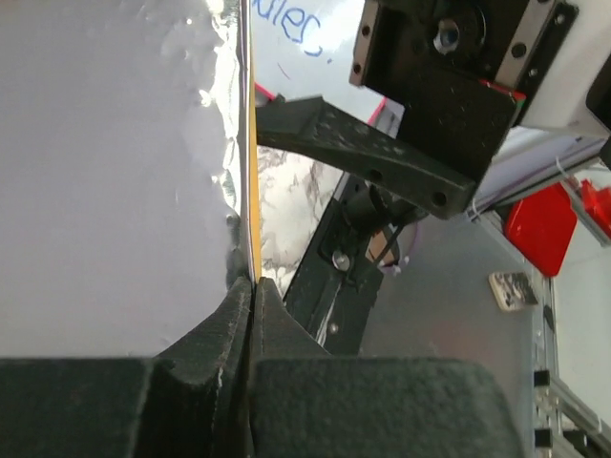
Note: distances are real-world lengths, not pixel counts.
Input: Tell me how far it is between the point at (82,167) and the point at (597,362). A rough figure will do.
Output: 166 centimetres
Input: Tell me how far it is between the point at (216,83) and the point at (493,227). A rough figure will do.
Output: 90 centimetres
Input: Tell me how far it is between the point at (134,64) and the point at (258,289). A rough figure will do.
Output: 10 centimetres
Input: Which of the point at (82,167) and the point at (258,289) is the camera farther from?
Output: the point at (82,167)
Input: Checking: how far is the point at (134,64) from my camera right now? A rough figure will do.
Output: 15 centimetres
